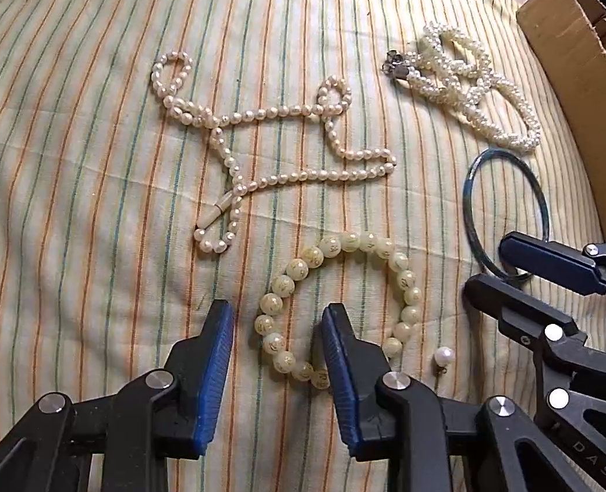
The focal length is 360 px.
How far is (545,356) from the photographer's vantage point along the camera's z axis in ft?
0.342

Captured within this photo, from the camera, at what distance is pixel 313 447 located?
0.121m

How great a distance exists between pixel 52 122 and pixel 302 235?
0.354ft

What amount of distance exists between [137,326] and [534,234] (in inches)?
7.76

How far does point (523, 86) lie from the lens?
0.646ft

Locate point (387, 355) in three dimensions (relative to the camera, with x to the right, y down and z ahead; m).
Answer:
(0.033, 0.042, 0.132)

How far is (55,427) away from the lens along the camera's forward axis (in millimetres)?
53

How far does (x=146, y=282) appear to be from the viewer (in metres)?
0.113

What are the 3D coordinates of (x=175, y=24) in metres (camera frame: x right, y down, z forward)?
(-0.055, -0.098, 0.130)

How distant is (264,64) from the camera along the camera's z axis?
0.140m

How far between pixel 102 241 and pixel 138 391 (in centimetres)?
6.4

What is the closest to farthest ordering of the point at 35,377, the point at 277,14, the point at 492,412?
1. the point at 492,412
2. the point at 35,377
3. the point at 277,14

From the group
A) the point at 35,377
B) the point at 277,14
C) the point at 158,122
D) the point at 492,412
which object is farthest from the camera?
the point at 277,14

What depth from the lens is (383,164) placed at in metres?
0.145

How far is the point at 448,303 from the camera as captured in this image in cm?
14.6

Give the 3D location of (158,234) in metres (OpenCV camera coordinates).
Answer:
(-0.049, -0.004, 0.117)

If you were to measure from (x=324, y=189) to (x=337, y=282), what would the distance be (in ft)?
0.118

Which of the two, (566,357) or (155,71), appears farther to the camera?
(155,71)

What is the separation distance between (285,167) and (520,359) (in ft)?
0.496

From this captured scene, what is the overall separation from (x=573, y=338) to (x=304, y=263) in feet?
0.359

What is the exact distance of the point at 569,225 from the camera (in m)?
0.184

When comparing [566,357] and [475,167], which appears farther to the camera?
[475,167]

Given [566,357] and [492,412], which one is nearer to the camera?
[492,412]
